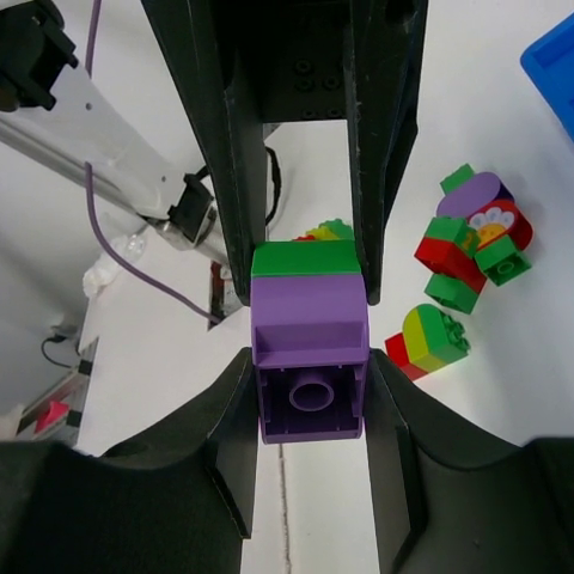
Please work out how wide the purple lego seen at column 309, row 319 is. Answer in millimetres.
~31 mm

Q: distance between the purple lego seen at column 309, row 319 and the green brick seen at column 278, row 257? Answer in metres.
~0.024 m

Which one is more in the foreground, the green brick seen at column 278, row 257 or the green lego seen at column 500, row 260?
the green brick

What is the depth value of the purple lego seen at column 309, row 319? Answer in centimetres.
~12.6 cm

